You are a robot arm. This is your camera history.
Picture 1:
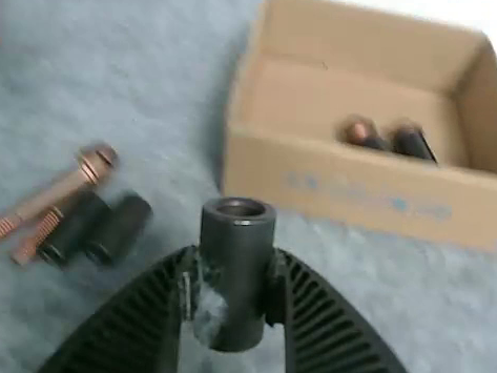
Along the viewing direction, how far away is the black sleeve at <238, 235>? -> Approximately 11.8 cm.
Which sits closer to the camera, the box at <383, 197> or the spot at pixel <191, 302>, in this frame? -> The spot at pixel <191, 302>.
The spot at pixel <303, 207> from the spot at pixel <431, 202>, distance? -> Approximately 6.3 cm.
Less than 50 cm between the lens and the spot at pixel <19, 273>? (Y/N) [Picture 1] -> Y.
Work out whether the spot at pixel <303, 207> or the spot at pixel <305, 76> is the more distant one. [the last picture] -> The spot at pixel <305, 76>.
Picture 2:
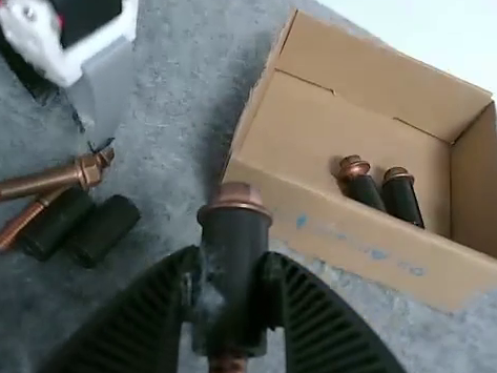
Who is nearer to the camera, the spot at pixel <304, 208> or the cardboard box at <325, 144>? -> The spot at pixel <304, 208>.
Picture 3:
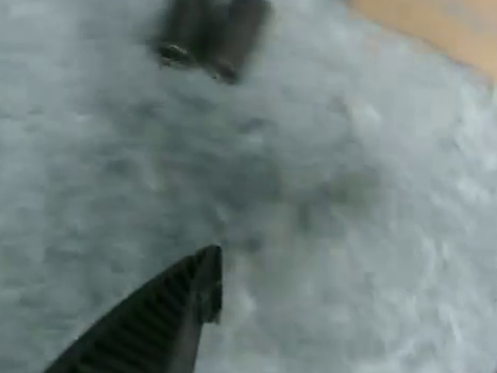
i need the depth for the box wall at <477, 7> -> Approximately 17.0 cm.
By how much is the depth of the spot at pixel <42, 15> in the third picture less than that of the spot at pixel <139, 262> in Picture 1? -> 4.0 cm.
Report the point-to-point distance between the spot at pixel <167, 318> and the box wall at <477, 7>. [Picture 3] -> Approximately 15.3 cm.
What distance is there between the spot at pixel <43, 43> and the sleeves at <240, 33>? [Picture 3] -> Approximately 7.5 cm.
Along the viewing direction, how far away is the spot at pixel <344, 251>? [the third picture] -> Approximately 17.3 cm.
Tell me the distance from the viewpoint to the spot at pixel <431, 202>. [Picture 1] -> Approximately 23.0 cm.
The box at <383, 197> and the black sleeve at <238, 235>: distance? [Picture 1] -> Approximately 13.5 cm.
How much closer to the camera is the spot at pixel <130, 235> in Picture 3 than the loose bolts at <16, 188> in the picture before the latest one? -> 6.0 cm.
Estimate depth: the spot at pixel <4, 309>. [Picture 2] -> Approximately 20.3 cm.
